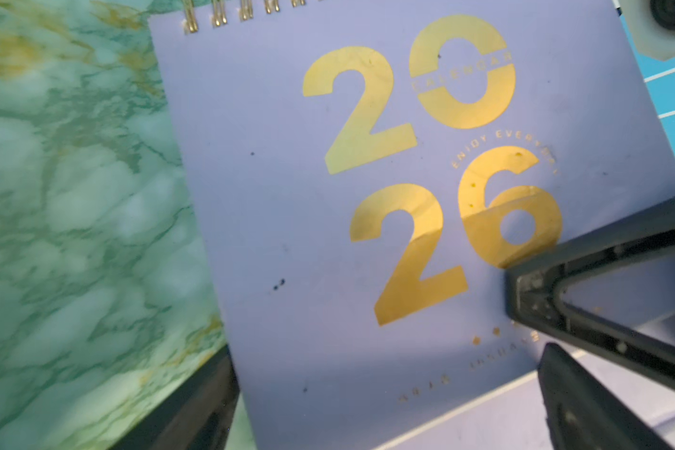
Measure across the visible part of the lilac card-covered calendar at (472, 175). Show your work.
Actual span ≈ 14.9 cm
Opposite edges: (207, 249), (659, 124)
Span in pixels = sqrt((659 - 207)^2 + (249 - 124)^2) = 469 px
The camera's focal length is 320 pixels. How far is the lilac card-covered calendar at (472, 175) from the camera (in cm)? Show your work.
Distance = focal length * actual span / span in pixels = 320 * 14.9 / 469 = 10.2 cm
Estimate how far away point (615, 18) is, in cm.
10.7
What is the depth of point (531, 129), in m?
0.10
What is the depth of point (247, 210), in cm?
9.6
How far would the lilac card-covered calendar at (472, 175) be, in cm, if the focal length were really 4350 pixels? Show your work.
Distance = focal length * actual span / span in pixels = 4350 * 14.9 / 469 = 138.2 cm
